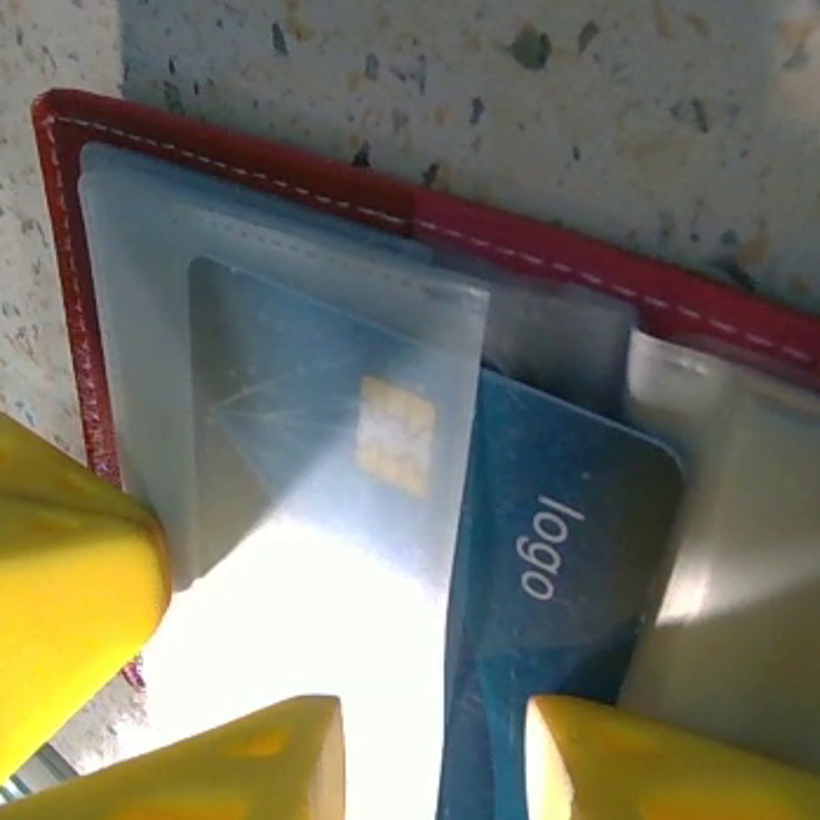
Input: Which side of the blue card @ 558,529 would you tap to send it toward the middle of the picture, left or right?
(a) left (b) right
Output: (b) right
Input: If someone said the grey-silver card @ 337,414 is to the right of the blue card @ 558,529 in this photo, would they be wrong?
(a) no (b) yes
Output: (b) yes
